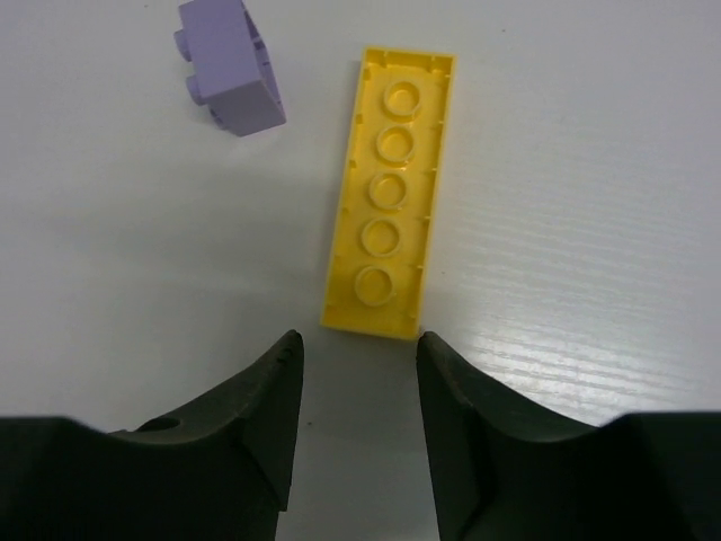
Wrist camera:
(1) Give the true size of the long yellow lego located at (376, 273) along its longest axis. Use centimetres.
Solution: Roughly 9.6 cm.
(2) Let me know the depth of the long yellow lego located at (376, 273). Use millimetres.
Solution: Its depth is about 148 mm.
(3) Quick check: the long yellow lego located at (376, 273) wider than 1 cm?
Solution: Yes
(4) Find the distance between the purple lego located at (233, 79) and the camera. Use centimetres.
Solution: It's roughly 13.0 cm from the lens.
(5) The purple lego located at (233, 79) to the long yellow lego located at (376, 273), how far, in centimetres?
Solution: About 7.4 cm apart.
